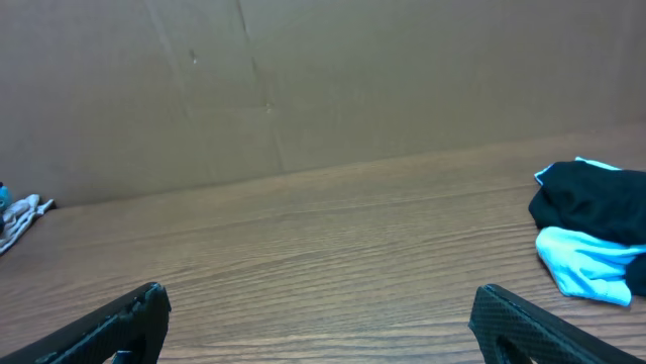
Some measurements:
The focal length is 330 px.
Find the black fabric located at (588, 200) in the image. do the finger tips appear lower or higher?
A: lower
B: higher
A
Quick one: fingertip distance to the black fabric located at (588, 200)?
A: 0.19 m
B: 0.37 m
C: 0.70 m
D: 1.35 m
B
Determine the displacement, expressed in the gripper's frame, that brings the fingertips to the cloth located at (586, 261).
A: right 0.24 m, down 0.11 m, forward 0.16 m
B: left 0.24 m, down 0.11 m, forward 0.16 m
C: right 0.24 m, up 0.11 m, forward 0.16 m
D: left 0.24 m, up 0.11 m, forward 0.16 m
A
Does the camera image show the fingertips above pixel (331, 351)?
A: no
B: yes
B
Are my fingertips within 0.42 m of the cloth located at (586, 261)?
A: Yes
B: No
A
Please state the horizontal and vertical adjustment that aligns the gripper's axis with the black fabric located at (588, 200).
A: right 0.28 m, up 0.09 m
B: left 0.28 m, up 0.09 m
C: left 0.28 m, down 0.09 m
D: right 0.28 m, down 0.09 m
D
